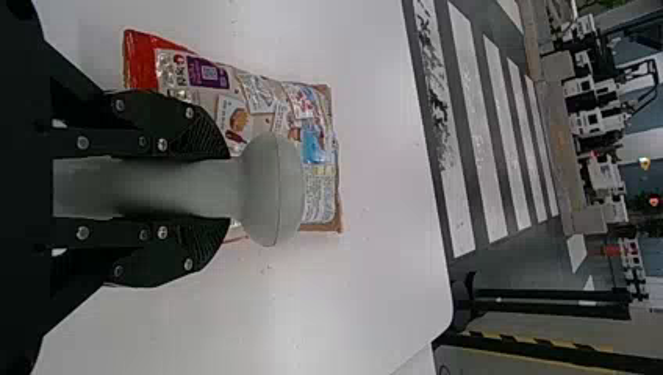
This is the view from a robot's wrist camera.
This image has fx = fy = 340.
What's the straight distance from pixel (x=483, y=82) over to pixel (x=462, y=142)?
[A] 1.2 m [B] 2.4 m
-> [A] 1.2 m
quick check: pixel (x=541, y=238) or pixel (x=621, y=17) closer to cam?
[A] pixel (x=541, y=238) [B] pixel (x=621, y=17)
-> [A] pixel (x=541, y=238)
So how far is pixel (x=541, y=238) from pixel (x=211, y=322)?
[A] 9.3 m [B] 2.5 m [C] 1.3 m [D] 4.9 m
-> [D] 4.9 m
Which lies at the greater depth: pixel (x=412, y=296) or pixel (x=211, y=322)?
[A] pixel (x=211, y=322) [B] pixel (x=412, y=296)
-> [B] pixel (x=412, y=296)
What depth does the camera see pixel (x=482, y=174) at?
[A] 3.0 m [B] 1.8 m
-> [A] 3.0 m
